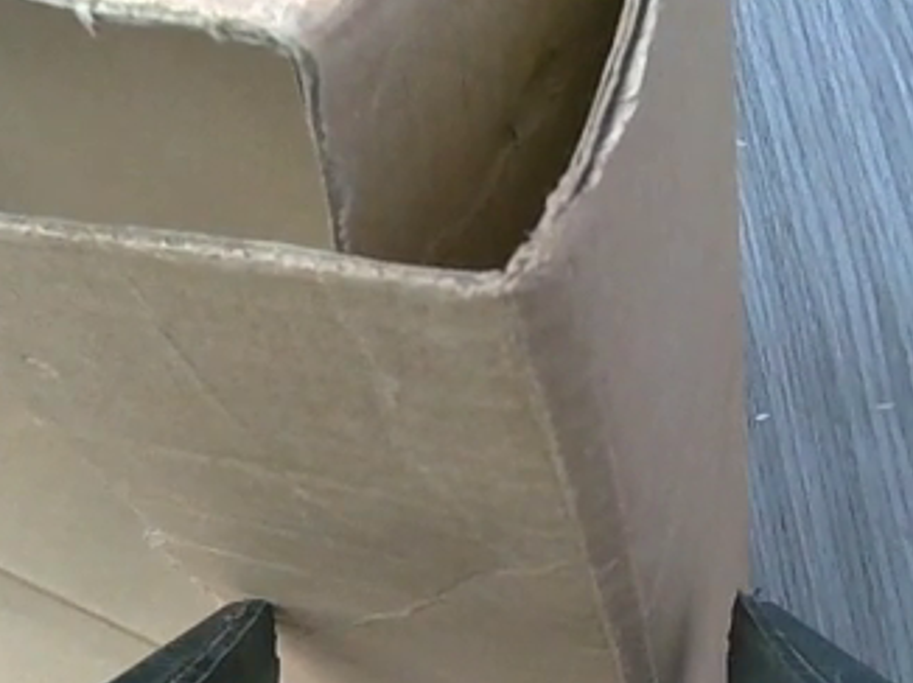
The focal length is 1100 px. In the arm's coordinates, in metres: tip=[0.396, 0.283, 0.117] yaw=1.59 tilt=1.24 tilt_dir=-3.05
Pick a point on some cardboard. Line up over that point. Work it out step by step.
Cardboard: at (371, 373)
Where the gripper would land: (492, 617)
Gap right in the picture ≈ 0.007 m, ignoring height (the point only appears left of the landing spot because of the viewpoint)
Gap up in the picture ≈ 0.003 m
Picture right, in the arm's axes = (cos(yaw), sin(yaw)) = (cos(1.59), sin(1.59)) = (-0.019, 1.000)
Picture up, in the arm's axes = (-sin(yaw), cos(yaw)) = (-1.000, -0.019)
Move = gap right × picture right + gap up × picture up = 0.007 × (-0.019, 1.000) + 0.003 × (-1.000, -0.019) = (-0.003, 0.007) m
Target = tip + move = (0.396, 0.283) + (-0.003, 0.007) = (0.393, 0.290) m
Length of the move = √((-0.003)² + 0.007²) = 0.008 m
Lined up before moving (within 0.02 m)? 0.008 < 0.02, so yes
